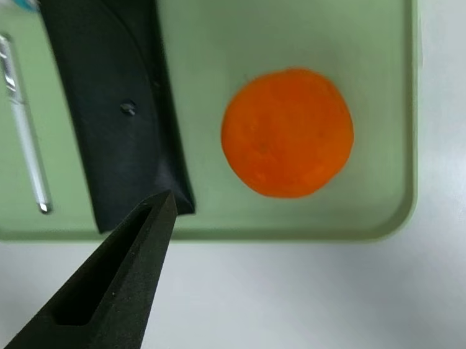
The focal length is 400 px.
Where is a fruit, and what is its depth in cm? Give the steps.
Pixel: (286, 131)
Endpoints: (236, 174), (338, 91)
Apparent span = √((338 - 236)² + (174 - 91)²) = 132 px
Real span ≈ 7.1 cm
Depth = focal length × real span / apparent span = 400 × 7.1 / 132 = 21.5 cm
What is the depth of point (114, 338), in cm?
7.8
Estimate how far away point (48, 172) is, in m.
0.330
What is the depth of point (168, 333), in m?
0.364
